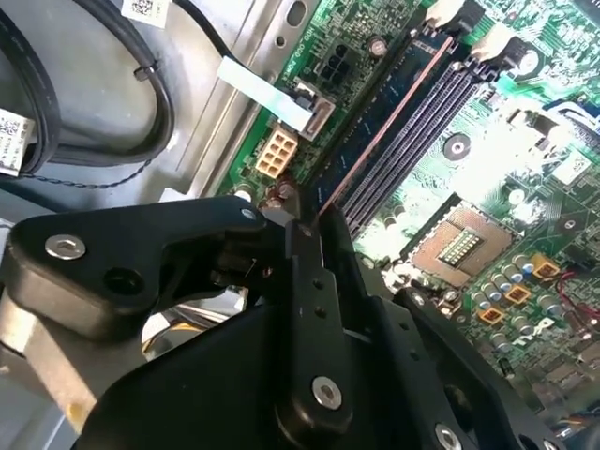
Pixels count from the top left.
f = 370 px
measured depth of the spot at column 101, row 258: 2.7 inches.
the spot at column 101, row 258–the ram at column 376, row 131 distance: 3.7 inches.
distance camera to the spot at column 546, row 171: 6.5 inches.
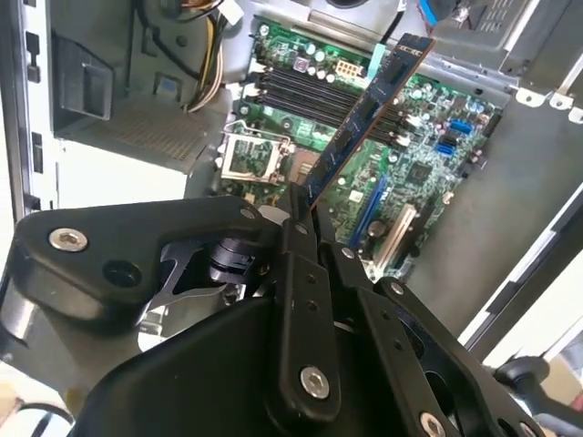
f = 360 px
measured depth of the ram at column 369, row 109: 5.4 inches.
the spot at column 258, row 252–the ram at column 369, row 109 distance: 2.8 inches.
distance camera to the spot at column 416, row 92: 13.0 inches.
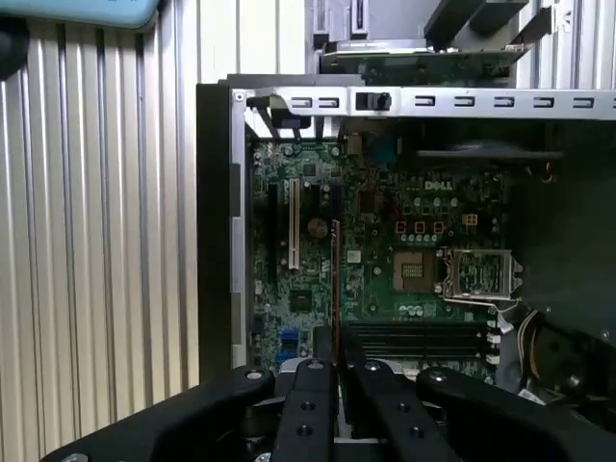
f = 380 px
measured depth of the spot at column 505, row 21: 14.1 inches.
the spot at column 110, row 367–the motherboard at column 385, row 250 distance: 12.5 inches.
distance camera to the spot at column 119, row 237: 15.5 inches.
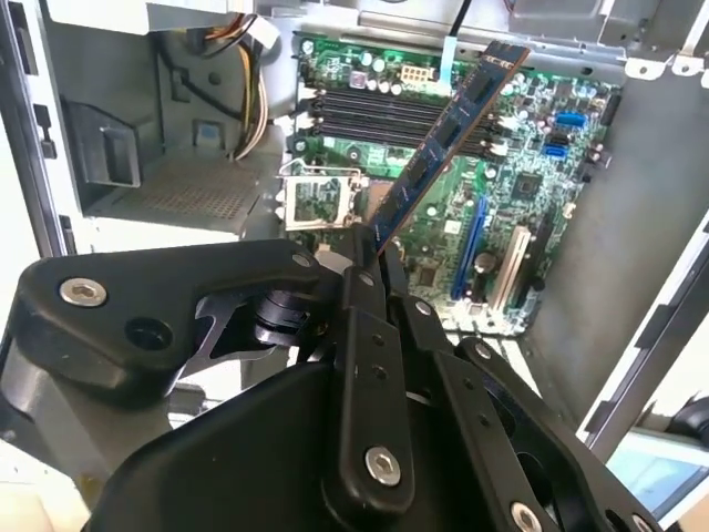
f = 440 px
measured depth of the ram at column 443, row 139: 5.4 inches.
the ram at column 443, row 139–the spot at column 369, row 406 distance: 3.7 inches.
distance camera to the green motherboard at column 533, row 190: 14.5 inches.
